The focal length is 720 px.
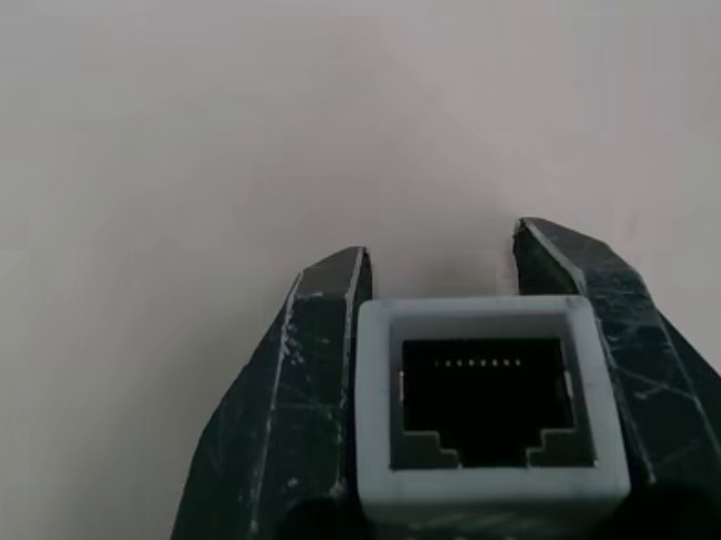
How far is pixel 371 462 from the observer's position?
0.061 metres

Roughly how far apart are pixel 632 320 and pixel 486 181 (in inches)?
2.00

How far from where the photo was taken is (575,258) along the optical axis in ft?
0.266

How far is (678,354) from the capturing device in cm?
6.6

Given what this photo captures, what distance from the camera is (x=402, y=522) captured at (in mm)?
63

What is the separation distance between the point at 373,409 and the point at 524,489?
0.047 ft

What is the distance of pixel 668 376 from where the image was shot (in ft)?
0.210

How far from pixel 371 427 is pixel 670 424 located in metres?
0.025

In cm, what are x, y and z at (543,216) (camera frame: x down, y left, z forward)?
(-0.9, -2.9, 11.3)

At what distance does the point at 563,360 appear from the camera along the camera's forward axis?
65 mm

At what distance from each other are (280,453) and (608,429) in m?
0.027

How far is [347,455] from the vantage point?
0.061 m

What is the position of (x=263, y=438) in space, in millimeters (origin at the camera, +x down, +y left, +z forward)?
(14, 8, 62)

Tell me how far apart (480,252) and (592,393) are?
49 mm

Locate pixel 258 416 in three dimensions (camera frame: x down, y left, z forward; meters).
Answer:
(0.013, 0.009, 0.064)

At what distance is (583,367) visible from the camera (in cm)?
6.4

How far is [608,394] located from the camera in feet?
0.204
